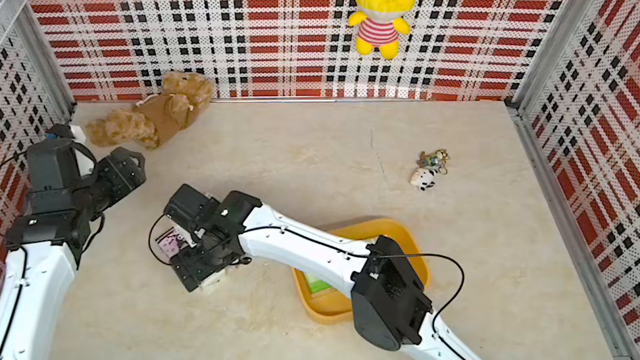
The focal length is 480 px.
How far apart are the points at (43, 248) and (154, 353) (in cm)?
40.7
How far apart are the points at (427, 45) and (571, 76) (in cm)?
32.3
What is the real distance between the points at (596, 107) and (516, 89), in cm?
24.9
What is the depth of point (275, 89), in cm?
128.2
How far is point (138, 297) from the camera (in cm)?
93.0
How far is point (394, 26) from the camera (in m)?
1.005
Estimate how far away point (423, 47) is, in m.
1.171
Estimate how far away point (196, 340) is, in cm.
86.6
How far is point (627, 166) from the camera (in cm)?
91.7
